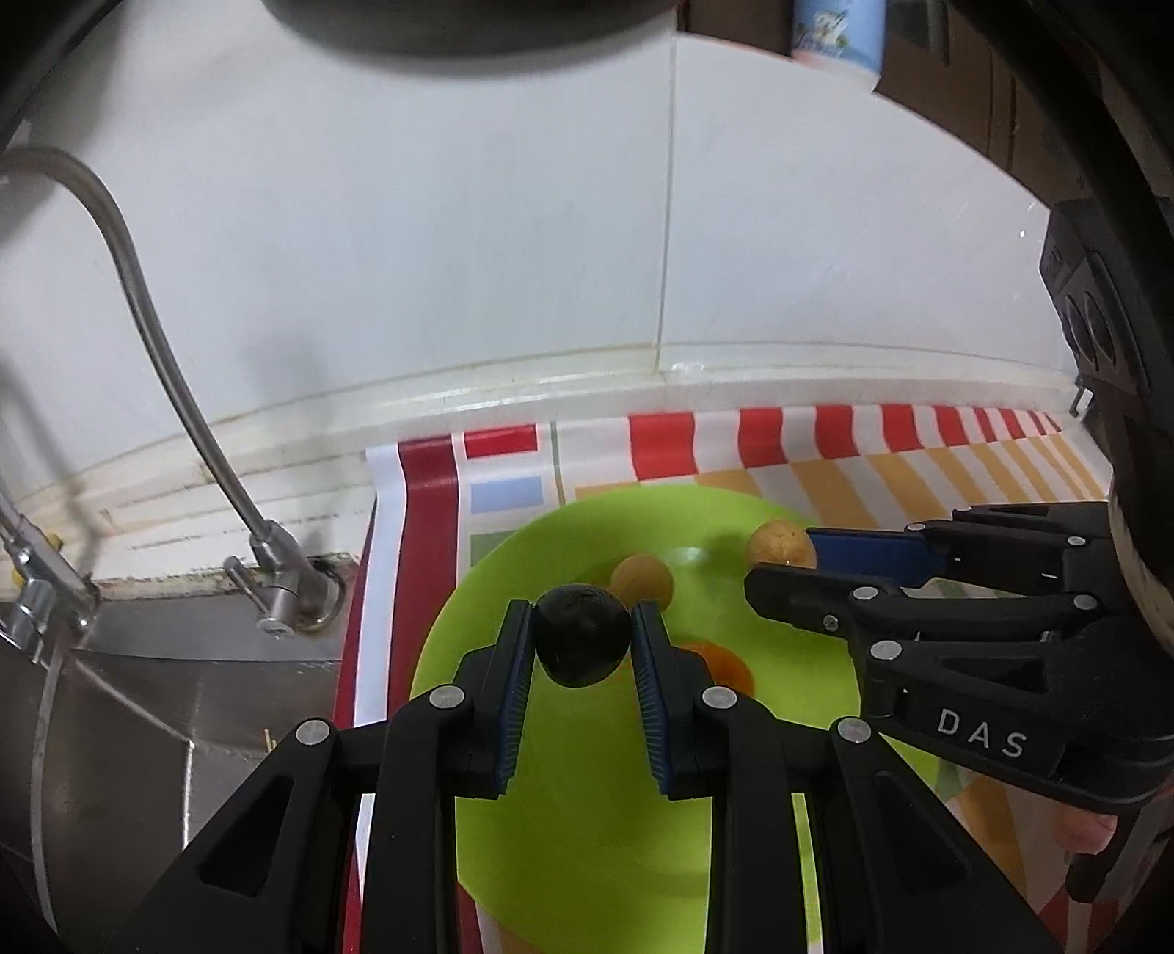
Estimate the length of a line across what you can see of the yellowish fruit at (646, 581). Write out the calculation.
True size ≈ 2.7 cm
Opposite edges: (609, 579), (673, 584)
Apparent size = √((673 - 609)² + (584 - 579)²) = 64 px
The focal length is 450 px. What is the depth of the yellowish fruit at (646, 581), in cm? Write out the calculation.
Distance from the camera = focal length · true size / apparent size = 450 · 2.7 / 64 = 19.0 cm
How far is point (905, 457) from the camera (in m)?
0.275
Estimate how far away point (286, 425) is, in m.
0.231
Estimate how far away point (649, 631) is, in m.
0.103
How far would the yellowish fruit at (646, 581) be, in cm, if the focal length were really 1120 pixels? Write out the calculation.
Distance from the camera = focal length · true size / apparent size = 1120 · 2.7 / 64 = 47.2 cm
